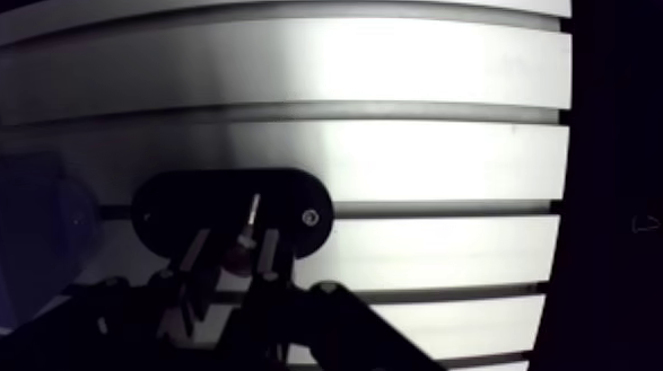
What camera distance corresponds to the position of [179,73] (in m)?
0.198

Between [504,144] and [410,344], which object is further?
[504,144]

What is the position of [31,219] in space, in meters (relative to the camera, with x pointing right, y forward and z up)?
(-0.148, 0.176, -0.015)

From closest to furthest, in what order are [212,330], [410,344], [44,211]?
[410,344], [44,211], [212,330]

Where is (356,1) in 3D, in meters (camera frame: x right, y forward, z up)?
(0.012, 0.197, 0.090)

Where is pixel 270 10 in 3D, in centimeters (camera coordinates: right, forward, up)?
(-2.9, 19.8, 8.6)

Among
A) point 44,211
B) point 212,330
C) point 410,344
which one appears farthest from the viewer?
point 212,330

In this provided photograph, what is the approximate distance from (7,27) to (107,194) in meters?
0.122

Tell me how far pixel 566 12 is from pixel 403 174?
12.5cm

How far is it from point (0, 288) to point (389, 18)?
0.222 m

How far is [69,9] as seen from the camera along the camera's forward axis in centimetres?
18.8

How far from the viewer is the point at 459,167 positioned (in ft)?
0.694

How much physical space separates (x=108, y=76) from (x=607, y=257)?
1551mm

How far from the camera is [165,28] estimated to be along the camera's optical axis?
0.633ft

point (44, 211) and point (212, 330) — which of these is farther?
point (212, 330)

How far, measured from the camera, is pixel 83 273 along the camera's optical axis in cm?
22.4

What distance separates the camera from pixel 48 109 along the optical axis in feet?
0.656

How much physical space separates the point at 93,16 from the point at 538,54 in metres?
0.231

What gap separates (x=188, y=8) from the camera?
7.62 inches

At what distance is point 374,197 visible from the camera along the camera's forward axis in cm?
21.4

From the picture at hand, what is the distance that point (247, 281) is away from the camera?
227 mm

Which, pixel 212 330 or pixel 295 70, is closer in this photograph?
pixel 295 70

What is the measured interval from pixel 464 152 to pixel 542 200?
59 mm
